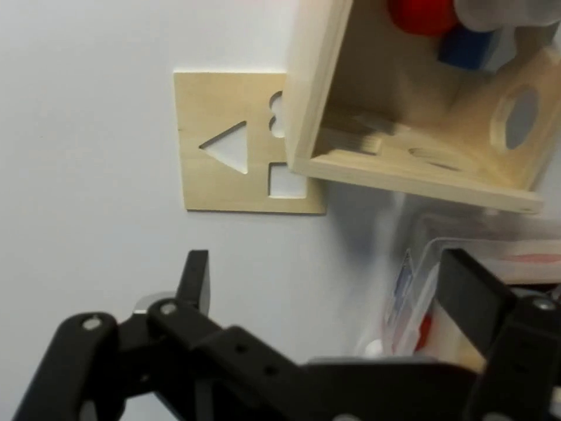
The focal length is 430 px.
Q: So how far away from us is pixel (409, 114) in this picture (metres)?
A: Estimated at 0.357m.
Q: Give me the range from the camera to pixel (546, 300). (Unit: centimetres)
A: It's 12.3cm away.
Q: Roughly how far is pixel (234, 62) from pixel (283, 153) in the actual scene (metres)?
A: Close to 0.086m.
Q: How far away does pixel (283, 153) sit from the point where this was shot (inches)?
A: I'd estimate 14.8in.
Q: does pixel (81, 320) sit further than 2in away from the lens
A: Yes
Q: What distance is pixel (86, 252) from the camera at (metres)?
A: It's 0.432m away.
